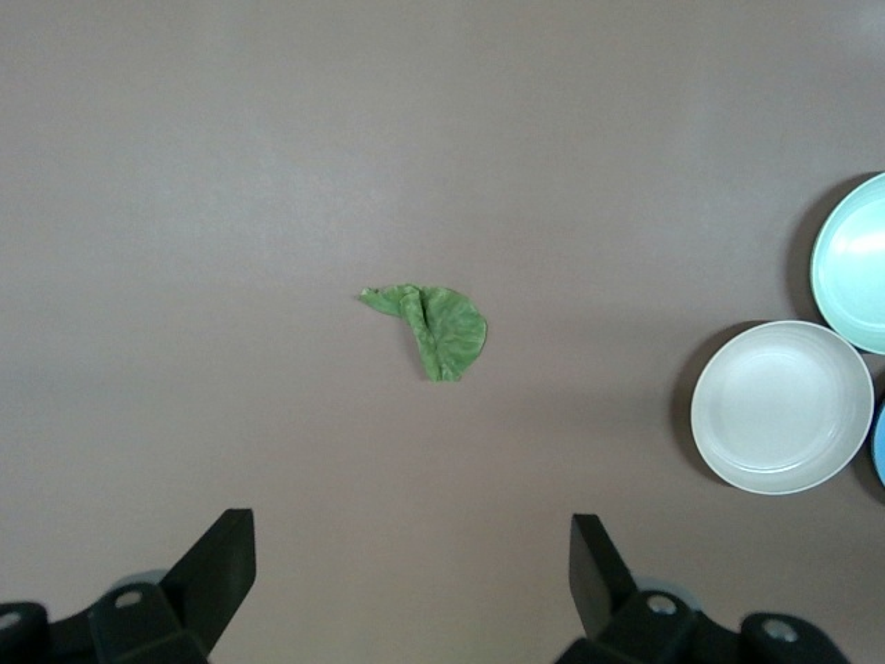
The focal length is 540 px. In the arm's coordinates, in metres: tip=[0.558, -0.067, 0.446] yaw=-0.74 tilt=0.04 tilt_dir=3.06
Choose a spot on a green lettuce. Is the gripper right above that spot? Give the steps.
Green lettuce: pixel (440, 331)
Going straight down, the gripper lands at: (450, 349)
Error right in the picture ≈ -0.011 m
Error up in the picture ≈ 0.021 m
Picture right, in the arm's axes = (cos(yaw), sin(yaw)) = (cos(-0.74), sin(-0.74)) = (0.738, -0.674)
Picture up, in the arm's axes = (-sin(yaw), cos(yaw)) = (0.674, 0.738)
Move = error right · picture right + error up · picture up = -0.011 · (0.738, -0.674) + 0.021 · (0.674, 0.738) = (0.006, 0.023) m
Goal = tip + move = (0.558, -0.067) + (0.006, 0.023) = (0.564, -0.044) m
Length of the move = √(0.006² + 0.023²) = 0.024 m
Lined up (within 0.02 m)? 0.024 ≥ 0.02, so no
